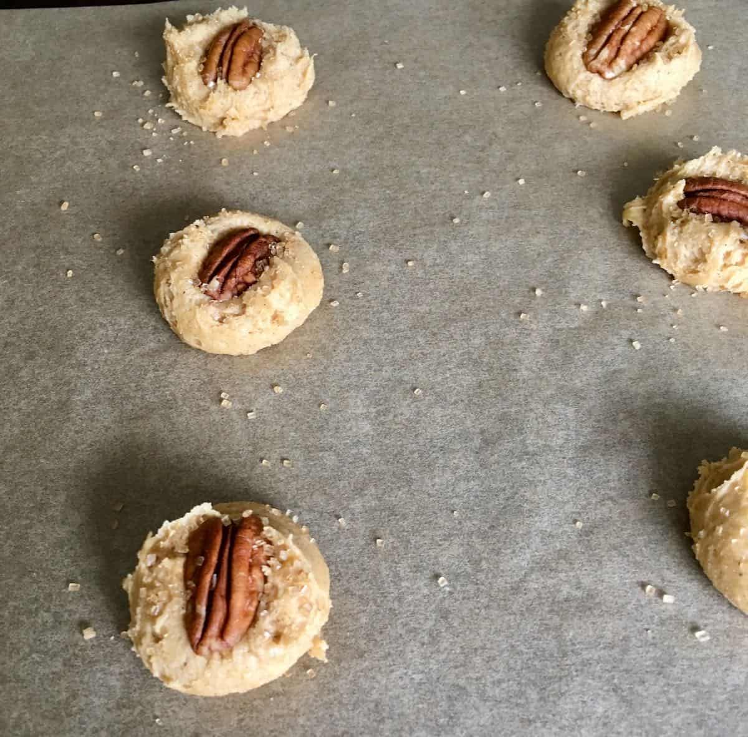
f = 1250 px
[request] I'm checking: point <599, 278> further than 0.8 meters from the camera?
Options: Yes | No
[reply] No
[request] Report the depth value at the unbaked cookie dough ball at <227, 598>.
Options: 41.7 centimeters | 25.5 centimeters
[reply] 25.5 centimeters
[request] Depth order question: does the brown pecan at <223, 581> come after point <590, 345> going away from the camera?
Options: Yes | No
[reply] No
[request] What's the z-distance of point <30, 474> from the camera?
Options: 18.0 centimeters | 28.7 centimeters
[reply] 28.7 centimeters
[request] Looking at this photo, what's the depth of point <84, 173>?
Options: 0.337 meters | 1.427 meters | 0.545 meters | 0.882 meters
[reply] 0.337 meters
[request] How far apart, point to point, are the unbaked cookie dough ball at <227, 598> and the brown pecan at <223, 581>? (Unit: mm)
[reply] 4 millimeters
